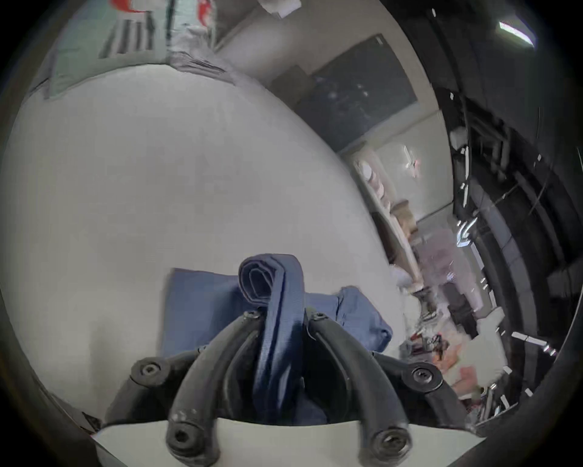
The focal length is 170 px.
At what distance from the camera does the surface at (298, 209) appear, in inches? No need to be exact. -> 17 inches
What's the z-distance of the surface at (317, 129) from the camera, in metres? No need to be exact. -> 2.63 metres
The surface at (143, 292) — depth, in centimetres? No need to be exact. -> 12 centimetres
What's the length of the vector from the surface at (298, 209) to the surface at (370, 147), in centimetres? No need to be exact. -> 314 centimetres
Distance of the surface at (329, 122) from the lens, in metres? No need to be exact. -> 2.52 metres
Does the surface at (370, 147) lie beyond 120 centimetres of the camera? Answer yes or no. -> yes
